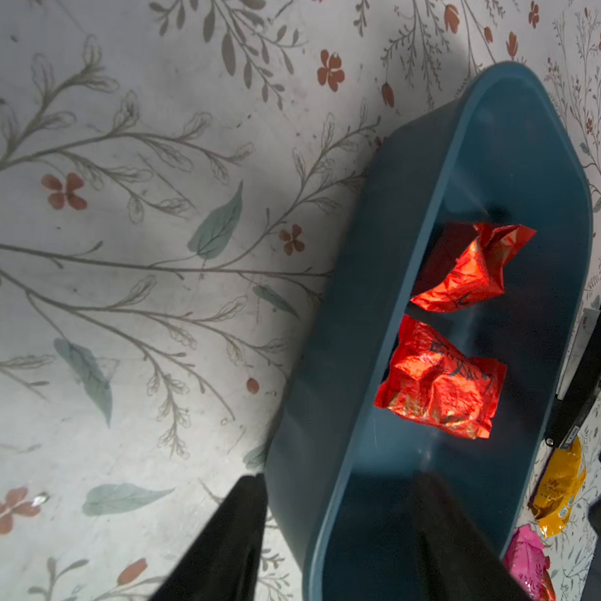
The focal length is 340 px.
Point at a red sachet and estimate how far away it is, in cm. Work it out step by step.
Position in the image: (439, 389)
Opposite edges: (430, 424), (455, 349)
Size in the image = sqrt((455 - 430)**2 + (424 - 349)**2) = 79 px
True size ~ 4.5 cm
Distance from the camera = focal length * true size / size in the image = 340 * 4.5 / 79 = 19.4 cm
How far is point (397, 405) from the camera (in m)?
0.192
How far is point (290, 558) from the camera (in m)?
0.190
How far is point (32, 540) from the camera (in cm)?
12.0
